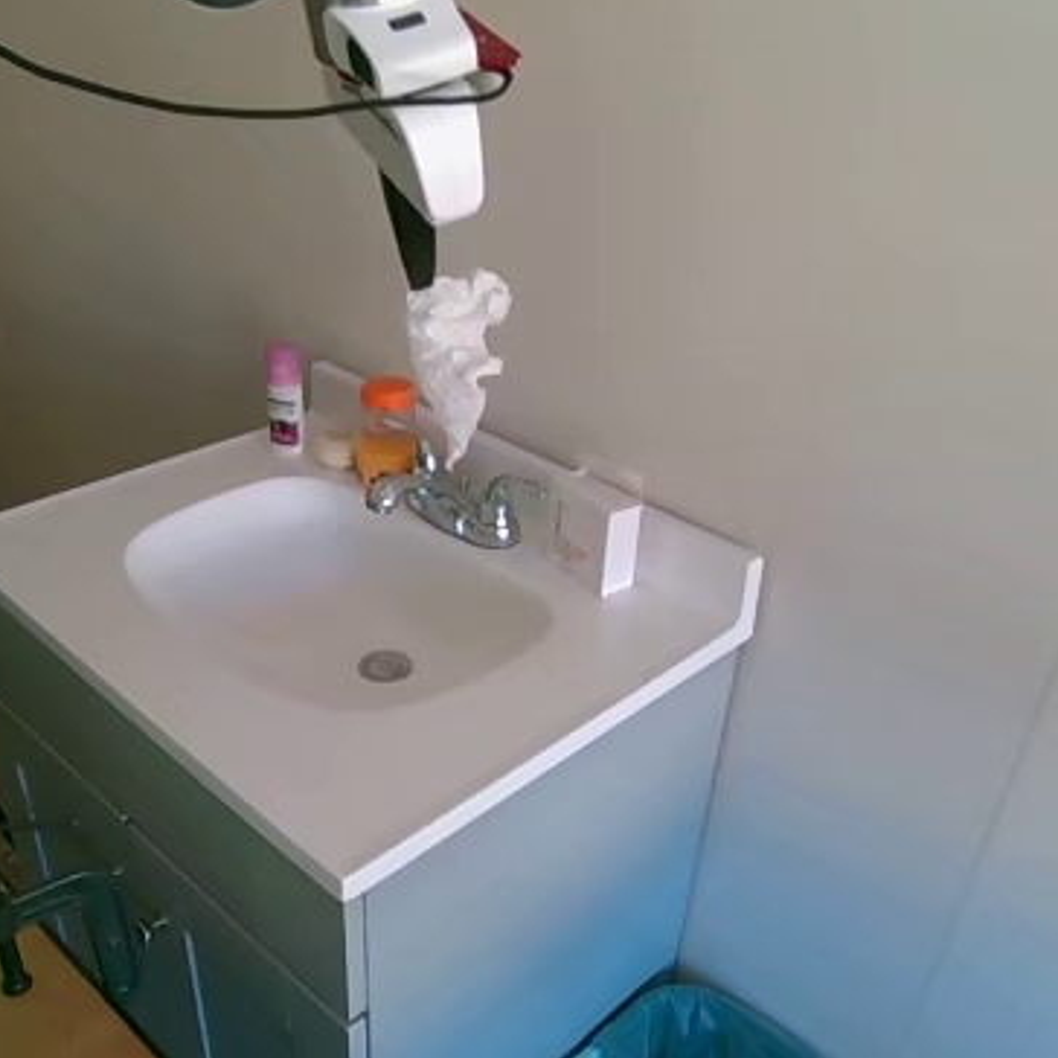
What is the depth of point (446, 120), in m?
0.664
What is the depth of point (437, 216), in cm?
69.8
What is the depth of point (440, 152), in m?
0.672
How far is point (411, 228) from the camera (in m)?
0.787
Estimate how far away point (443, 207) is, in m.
0.694
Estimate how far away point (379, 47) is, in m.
0.646
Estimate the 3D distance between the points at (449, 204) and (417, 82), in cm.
7.1
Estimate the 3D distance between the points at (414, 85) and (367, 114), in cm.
10.7
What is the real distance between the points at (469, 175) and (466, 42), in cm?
7.2
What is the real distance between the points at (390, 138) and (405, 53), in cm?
7.3
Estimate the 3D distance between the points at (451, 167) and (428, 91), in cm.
4.3
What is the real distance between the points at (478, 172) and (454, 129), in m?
0.030
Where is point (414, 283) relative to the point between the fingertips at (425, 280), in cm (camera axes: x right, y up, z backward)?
-0.8, -0.6, 1.2
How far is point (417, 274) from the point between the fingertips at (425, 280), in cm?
1.8
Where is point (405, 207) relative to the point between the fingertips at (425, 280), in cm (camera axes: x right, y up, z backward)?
-1.1, 2.8, 6.7
